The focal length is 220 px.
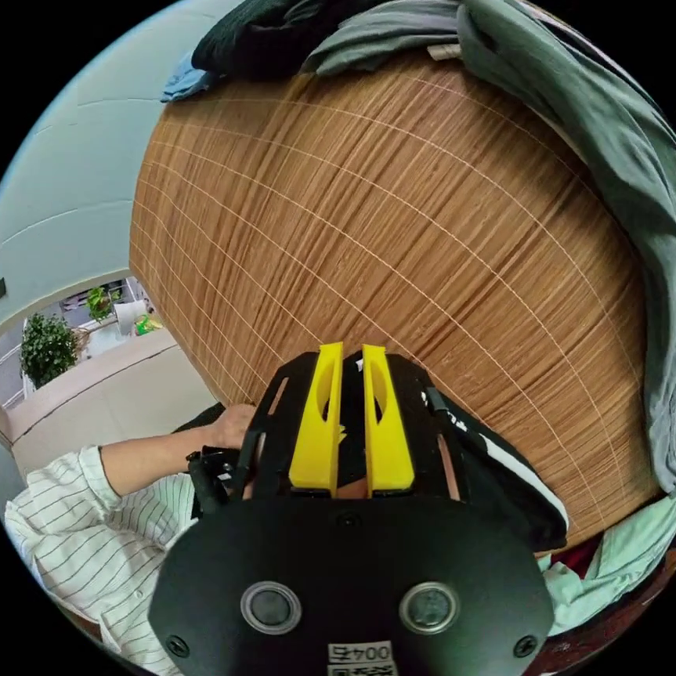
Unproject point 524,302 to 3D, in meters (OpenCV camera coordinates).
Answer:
(0.143, -0.031, 0.131)

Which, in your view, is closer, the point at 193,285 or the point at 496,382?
the point at 496,382

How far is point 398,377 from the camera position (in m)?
0.09

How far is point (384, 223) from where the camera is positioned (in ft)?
0.54

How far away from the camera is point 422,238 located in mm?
156

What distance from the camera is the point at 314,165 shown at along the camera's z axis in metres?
0.17

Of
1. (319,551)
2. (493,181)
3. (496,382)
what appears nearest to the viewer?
(319,551)

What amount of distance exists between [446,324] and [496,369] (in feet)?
0.20

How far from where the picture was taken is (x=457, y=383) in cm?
17.7

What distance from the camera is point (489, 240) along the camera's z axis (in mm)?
131

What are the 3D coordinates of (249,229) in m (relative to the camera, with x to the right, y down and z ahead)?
(-0.106, -0.130, 0.234)

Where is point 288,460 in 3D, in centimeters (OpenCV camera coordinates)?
(-1.6, 3.8, 6.2)

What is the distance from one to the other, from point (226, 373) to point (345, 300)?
0.27 m

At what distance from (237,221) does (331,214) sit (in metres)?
0.14

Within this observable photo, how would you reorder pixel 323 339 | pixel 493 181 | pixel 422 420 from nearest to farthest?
pixel 422 420, pixel 493 181, pixel 323 339

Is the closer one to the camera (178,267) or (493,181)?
(493,181)

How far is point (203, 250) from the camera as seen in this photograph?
11.36 inches

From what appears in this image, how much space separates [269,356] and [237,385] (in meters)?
0.12

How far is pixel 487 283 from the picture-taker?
142 millimetres

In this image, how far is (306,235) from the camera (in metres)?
0.20

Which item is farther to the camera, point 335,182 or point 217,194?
point 217,194

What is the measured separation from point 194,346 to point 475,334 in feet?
1.52

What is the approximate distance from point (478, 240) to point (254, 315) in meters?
0.26
